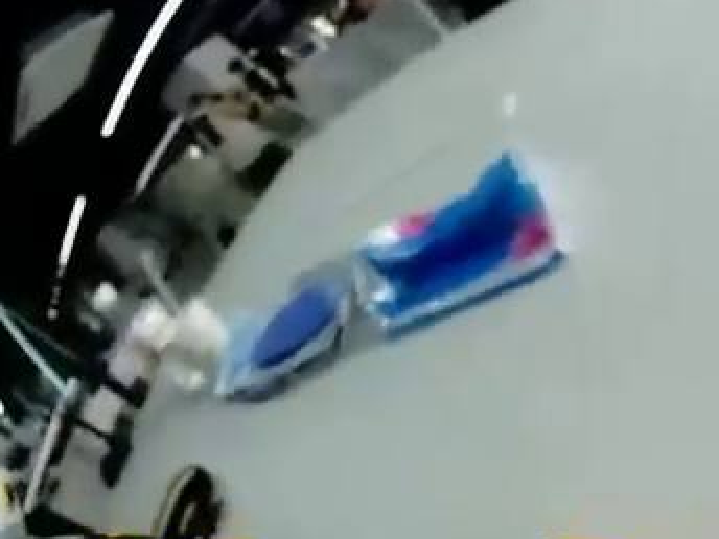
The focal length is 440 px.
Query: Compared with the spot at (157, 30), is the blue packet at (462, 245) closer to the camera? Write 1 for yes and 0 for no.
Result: 1
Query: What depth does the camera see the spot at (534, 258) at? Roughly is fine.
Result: Approximately 23 centimeters
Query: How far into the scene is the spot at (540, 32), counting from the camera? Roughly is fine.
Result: Approximately 50 centimeters
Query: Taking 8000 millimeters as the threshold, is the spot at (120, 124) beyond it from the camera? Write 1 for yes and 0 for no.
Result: 0
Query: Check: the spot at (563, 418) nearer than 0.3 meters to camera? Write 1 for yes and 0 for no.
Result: 1
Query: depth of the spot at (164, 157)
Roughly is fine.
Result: Approximately 426 centimeters
